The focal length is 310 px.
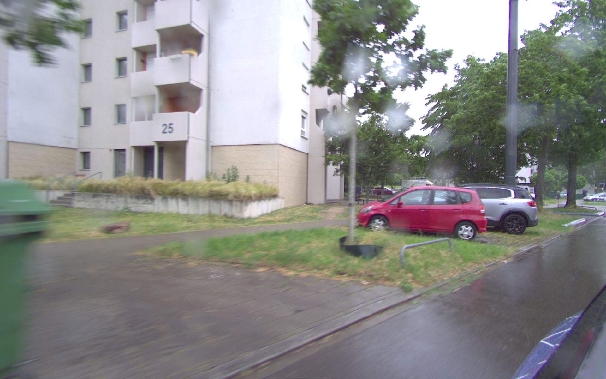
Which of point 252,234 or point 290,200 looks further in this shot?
point 290,200

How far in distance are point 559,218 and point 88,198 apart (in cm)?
2103

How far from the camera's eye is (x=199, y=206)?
12124 mm

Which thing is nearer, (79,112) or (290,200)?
(290,200)

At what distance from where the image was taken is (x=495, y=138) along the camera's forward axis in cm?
2076

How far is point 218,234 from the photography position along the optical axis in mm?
7341

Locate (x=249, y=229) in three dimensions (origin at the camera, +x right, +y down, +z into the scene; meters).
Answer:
(-1.42, 1.22, 9.08)

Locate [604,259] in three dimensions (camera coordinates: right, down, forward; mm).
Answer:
(6799, 1578, 6967)

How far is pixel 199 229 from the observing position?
8.98 metres

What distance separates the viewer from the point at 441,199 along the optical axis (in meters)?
10.5

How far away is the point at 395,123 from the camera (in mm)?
17427

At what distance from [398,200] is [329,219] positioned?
10.9 ft

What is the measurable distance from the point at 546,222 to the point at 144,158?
20.3 meters

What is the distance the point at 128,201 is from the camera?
43.8 ft

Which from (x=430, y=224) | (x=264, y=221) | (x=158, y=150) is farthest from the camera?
(x=158, y=150)

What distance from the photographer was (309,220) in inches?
475

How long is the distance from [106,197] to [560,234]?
17.8m

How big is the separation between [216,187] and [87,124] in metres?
13.2

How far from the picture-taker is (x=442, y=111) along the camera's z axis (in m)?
26.1

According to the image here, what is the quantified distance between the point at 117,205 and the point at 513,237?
15061mm

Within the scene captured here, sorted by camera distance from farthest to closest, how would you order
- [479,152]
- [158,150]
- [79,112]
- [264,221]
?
[479,152]
[79,112]
[158,150]
[264,221]

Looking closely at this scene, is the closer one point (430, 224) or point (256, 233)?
point (256, 233)

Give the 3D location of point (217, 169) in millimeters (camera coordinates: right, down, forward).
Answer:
(-4265, -848, 16376)
